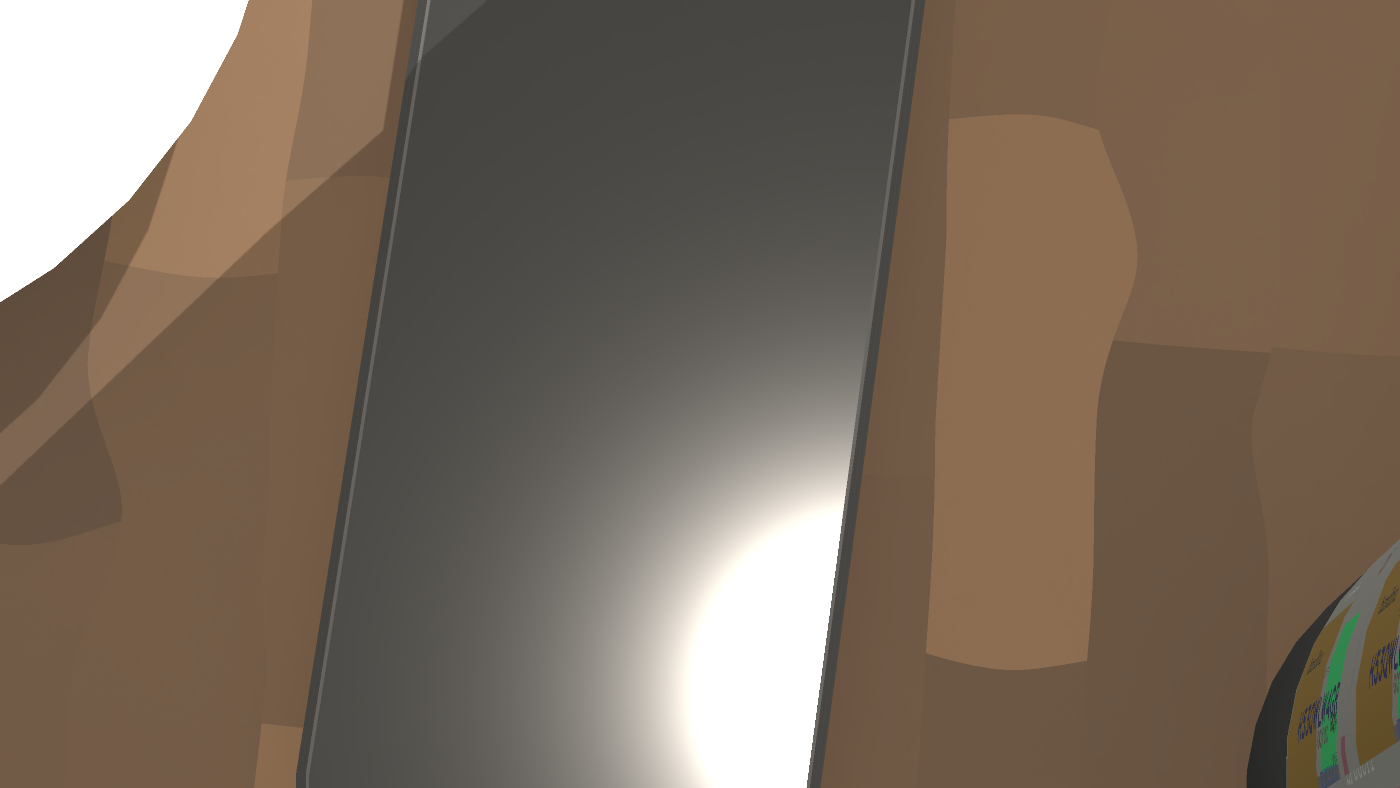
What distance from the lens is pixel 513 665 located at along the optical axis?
1.911 ft

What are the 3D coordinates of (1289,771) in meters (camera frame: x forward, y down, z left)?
(0.546, 0.049, -0.077)

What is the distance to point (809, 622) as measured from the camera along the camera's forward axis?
58.4 centimetres

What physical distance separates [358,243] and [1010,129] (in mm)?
96

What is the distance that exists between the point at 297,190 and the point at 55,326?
1.57 inches

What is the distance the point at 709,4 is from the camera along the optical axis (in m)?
0.601

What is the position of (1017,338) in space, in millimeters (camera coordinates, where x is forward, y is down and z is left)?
(600, -8, -46)

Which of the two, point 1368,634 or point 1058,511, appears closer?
point 1368,634

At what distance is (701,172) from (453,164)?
35mm

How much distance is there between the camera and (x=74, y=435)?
59.7 cm

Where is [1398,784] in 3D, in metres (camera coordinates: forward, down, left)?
(0.469, 0.044, -0.078)

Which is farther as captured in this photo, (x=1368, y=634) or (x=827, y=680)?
(x=827, y=680)

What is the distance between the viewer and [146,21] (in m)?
0.591

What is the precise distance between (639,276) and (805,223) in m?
0.025

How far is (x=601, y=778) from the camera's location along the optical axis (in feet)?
1.901

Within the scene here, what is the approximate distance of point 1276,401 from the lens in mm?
599

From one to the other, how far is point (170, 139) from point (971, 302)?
117 millimetres

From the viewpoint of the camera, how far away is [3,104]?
0.598m

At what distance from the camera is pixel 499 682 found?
0.582 meters

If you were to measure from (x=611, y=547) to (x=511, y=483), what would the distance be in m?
0.017
